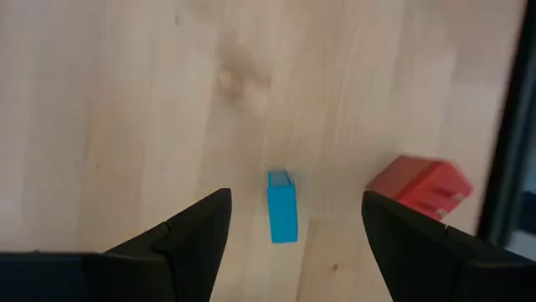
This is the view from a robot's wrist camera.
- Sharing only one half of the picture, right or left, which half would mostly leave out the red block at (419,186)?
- Left.
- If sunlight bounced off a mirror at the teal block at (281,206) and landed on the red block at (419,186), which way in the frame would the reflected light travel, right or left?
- Right.
